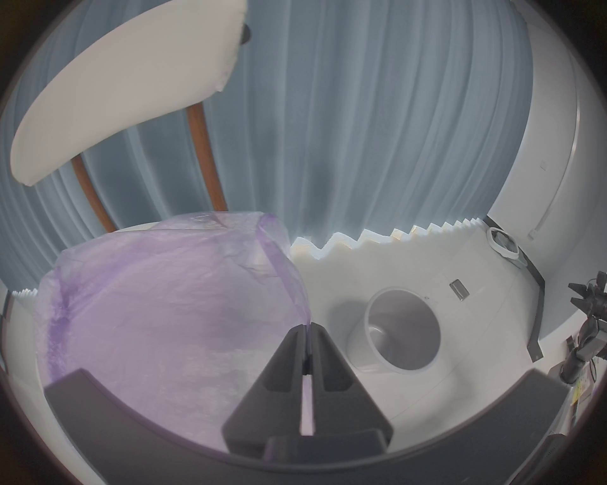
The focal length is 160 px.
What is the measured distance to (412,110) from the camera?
0.450 m

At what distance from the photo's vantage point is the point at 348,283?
0.669 meters

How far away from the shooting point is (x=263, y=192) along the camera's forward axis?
50.3 cm

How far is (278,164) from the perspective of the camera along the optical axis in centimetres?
41.1

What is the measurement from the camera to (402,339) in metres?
0.437

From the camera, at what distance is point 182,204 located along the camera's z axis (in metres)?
0.413

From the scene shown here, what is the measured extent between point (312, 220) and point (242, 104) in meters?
0.473

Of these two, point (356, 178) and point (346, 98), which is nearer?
point (346, 98)

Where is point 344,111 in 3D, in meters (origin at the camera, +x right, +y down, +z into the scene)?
(0.111, -0.361, 0.367)

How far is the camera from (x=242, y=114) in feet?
1.115

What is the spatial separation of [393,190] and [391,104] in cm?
38.2

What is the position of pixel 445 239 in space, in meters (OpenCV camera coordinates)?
(1.044, -0.024, 0.965)

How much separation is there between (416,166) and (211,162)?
75.6 cm

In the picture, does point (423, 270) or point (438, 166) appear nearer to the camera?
point (438, 166)

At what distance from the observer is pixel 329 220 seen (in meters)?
0.615

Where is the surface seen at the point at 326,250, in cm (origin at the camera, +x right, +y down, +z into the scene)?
(11.1, 3.7, 80.0)

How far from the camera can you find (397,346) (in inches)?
17.57

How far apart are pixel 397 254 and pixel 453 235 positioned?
0.738 m

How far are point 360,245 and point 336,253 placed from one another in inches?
6.00

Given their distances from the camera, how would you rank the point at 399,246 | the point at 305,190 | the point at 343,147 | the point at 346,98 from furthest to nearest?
the point at 399,246, the point at 305,190, the point at 343,147, the point at 346,98

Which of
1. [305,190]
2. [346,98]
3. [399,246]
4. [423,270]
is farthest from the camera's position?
[399,246]

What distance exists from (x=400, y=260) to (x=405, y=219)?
0.246m
